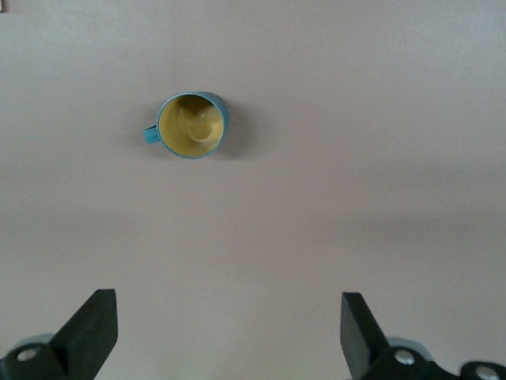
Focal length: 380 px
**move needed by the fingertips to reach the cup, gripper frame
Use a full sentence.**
The displacement from the fingertips to the cup in the end-effector frame is 0.080 m left, 0.073 m up and 0.401 m forward.

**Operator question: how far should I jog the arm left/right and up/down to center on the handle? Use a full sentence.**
To center the handle on the tool axis, the gripper moves 0.133 m left and 0.054 m up.

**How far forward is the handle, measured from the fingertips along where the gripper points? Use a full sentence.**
The handle lies ahead of the gripper tips, along the gripper axis, by 0.374 m.

